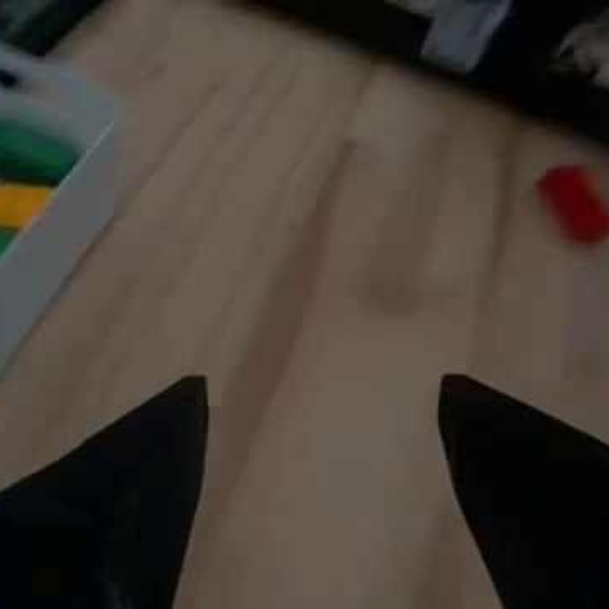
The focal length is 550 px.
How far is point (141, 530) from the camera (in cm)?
7.0
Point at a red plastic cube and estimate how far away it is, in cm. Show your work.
Pixel: (577, 208)
Opposite edges: (554, 169), (597, 240)
Size in pixels = √((597 - 554)² + (240 - 169)²) = 83 px
True size ≈ 7.0 cm
Depth = focal length · true size / size in pixels = 550 · 7.0 / 83 = 46.4 cm
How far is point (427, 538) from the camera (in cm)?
29.6
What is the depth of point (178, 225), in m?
0.373
